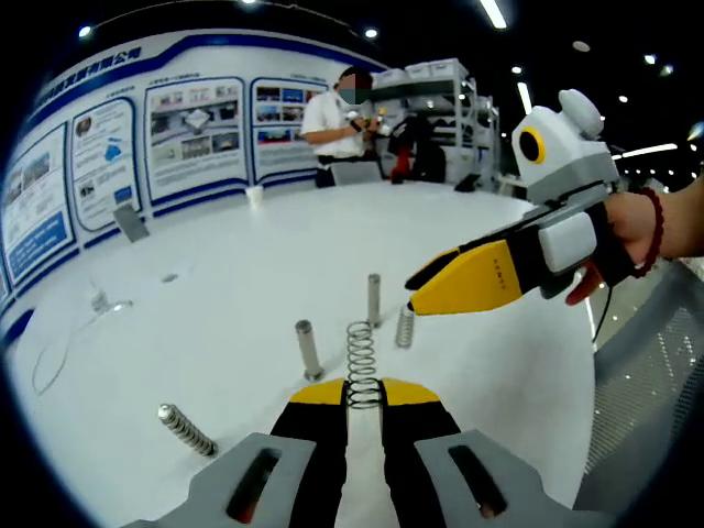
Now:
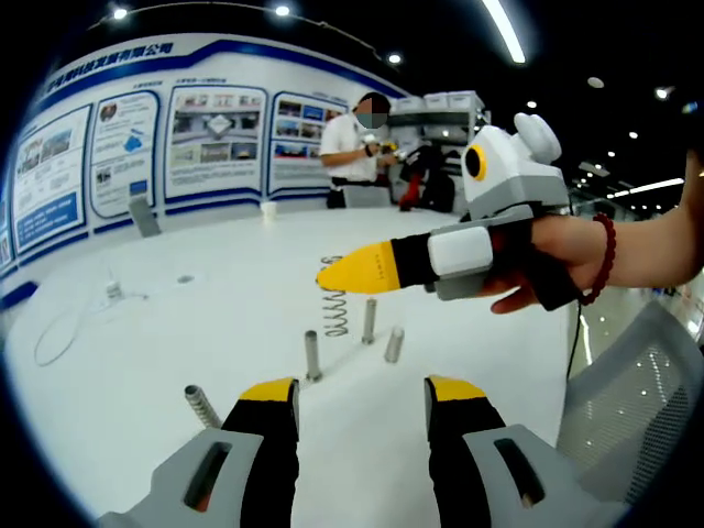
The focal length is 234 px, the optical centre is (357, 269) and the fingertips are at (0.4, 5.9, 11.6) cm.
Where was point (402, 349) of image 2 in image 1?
[413, 330]
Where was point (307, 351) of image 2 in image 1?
[301, 345]
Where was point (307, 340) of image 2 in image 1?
[299, 332]
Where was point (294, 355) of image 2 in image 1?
[289, 351]
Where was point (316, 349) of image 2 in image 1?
[312, 341]
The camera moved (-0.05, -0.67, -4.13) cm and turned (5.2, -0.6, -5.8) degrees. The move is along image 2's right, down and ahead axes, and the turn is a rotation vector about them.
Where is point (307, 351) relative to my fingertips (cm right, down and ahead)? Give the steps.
In image 1: (301, 345)
Lens distortion: small
Without the rotation = (301, 345) rotated by (-5.2, 0.6, 5.8) degrees = (293, 363)
Shift in x = 293 - 307 = -14 px
Pixels from centre = 293 - 357 = -64 px
Depth = (focal length * move right - pixels from centre * move ahead) / shift = (234 * (-0.05) - (-64) * (-4.13)) / (-14) = (-11.7 - 264.32) / (-14) = -276.02 / (-14) = 19.7 cm
Right of the camera ≈ -4.5 cm
Down from the camera ≈ 7.3 cm
From the fingertips = (right, down, depth) - fingertips = (-4.5, 7.3, 19.7) - (0.4, 5.9, 11.6) = (-4.9, 1.4, 8.1) cm
If I closed now, would that point be between the fingertips? no
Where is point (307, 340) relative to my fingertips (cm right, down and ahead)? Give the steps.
In image 1: (299, 332)
Lens distortion: small
Without the rotation = (299, 332) rotated by (-5.2, 0.6, 5.8) degrees = (293, 349)
Shift in x = 293 - 307 = -14 px
Pixels from centre = 293 - 357 = -64 px
Depth = (focal length * move right - pixels from centre * move ahead) / shift = (234 * (-0.05) - (-64) * (-4.13)) / (-14) = (-11.7 - 264.32) / (-14) = -276.02 / (-14) = 19.7 cm
Right of the camera ≈ -4.4 cm
Down from the camera ≈ 6.3 cm
From the fingertips = (right, down, depth) - fingertips = (-4.4, 6.3, 19.7) - (0.4, 5.9, 11.6) = (-4.8, 0.4, 8.1) cm
If I closed now, would that point be between the fingertips? no
